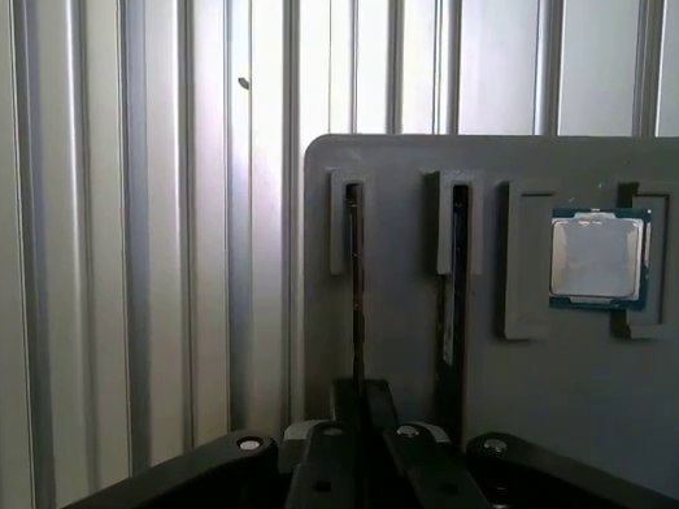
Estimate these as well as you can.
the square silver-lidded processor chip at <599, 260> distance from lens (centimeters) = 19.0
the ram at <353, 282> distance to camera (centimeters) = 19.0
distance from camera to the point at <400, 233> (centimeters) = 19.3
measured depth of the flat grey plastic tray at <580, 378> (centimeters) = 20.3
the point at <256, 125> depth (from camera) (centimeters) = 19.4
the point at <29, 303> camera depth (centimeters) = 19.5
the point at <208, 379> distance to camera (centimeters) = 20.2
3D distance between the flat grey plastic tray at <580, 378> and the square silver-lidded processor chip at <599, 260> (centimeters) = 4.8
